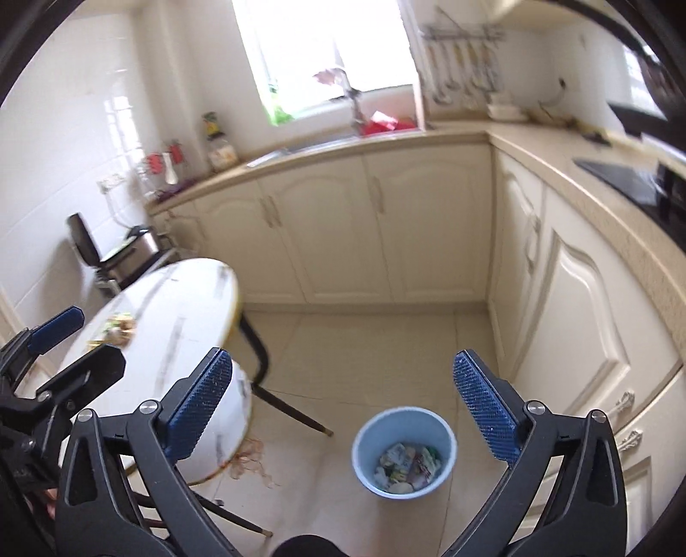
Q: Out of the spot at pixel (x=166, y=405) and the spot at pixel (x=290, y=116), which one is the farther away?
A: the spot at pixel (x=290, y=116)
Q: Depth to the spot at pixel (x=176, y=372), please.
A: about 0.257m
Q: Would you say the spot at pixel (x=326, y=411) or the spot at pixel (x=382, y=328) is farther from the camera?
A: the spot at pixel (x=382, y=328)
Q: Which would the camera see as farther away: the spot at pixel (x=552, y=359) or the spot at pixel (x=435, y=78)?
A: the spot at pixel (x=435, y=78)
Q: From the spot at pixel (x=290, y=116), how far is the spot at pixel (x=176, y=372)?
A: about 1.418m
